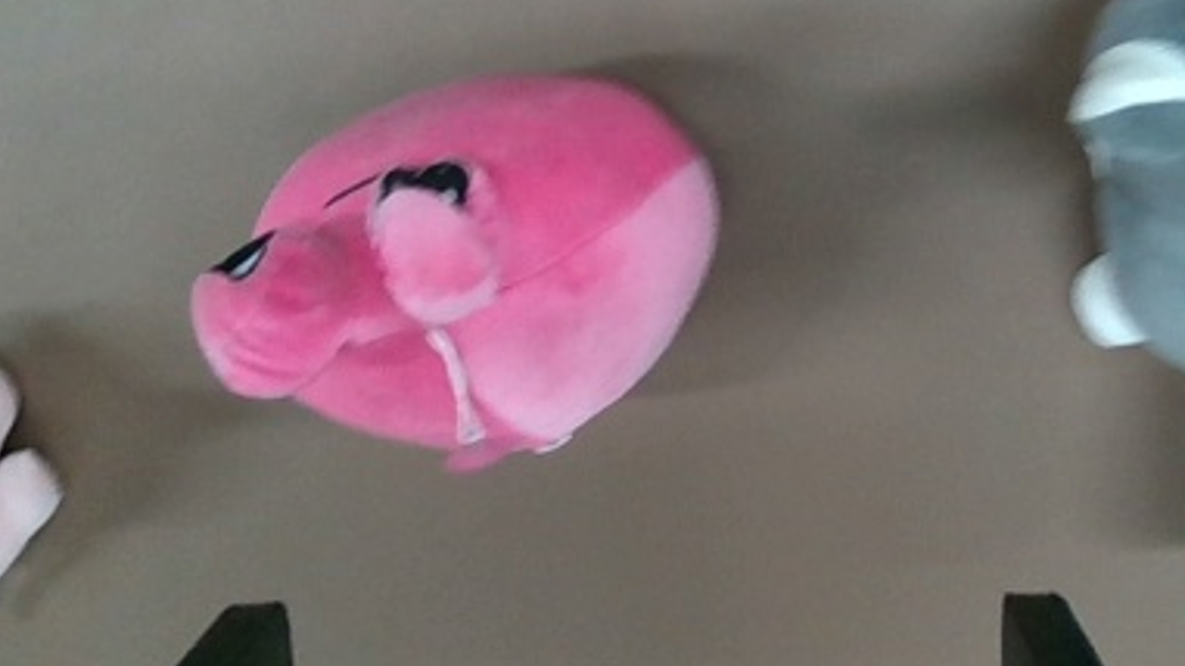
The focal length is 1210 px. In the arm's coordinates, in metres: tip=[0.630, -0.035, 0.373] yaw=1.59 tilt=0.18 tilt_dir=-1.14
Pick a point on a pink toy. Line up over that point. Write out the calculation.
Pink toy: at (483, 256)
Where the gripper would land: (837, 158)
Offset right in the picture ~ -0.096 m
Offset up in the picture ~ 0.000 m
Picture right, in the arm's axes = (cos(yaw), sin(yaw)) = (cos(1.59), sin(1.59)) = (-0.019, 1.000)
Picture up, in the arm's axes = (-sin(yaw), cos(yaw)) = (-1.000, -0.019)
Move = offset right * picture right + offset up * picture up = -0.096 * (-0.019, 1.000) + 0.000 * (-1.000, -0.019) = (0.002, -0.096) m
Goal = tip + move = (0.630, -0.035) + (0.002, -0.096) = (0.632, -0.131) m
Length of the move = sqrt(0.002**2 + (-0.096)**2) = 0.096 m
Lined up to begin with (within 0.02 m)? 0.096 >= 0.02, so no
